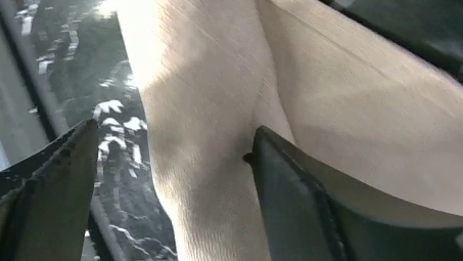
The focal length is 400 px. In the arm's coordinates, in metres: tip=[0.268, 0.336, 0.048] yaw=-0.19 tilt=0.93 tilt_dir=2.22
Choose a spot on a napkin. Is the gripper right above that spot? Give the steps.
Napkin: at (202, 55)
Where the gripper would land: (171, 132)
Offset right in the picture ≈ 0.011 m
Offset up in the picture ≈ 0.031 m
Picture right, in the arm's axes = (cos(yaw), sin(yaw)) = (cos(-0.19), sin(-0.19)) = (0.982, -0.189)
Picture up, in the arm's axes = (-sin(yaw), cos(yaw)) = (0.189, 0.982)
Move = offset right * picture right + offset up * picture up = 0.011 * (0.982, -0.189) + 0.031 * (0.189, 0.982) = (0.017, 0.028) m
New position = tip + move = (0.268, 0.336) + (0.017, 0.028) = (0.285, 0.364) m
Distance to move = sqrt(0.017^2 + 0.028^2) = 0.033 m
Lined up (within 0.02 m)? 0.033 >= 0.02, so no
